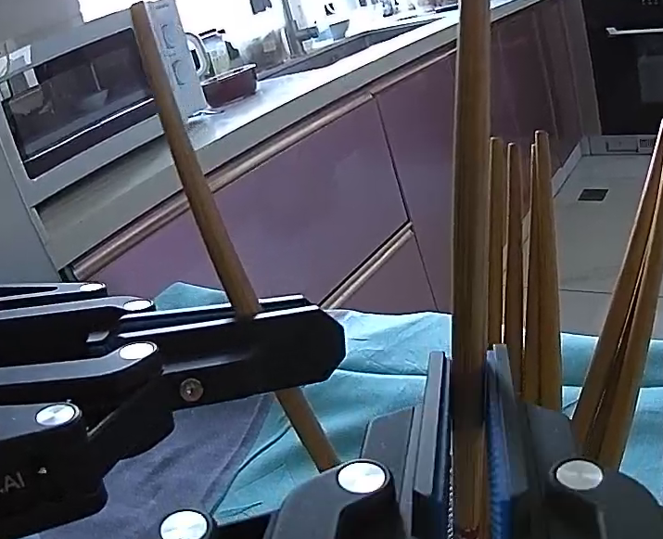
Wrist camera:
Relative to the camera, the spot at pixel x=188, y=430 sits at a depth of 39.6 centimeters.
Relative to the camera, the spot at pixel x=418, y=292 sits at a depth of 130.3 centimeters.
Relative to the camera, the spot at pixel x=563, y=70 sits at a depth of 206.1 centimeters.
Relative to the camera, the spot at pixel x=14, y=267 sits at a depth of 55.0 centimeters.
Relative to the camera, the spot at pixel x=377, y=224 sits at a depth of 118.2 centimeters.
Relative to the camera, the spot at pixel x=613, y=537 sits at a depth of 5.7 centimeters.
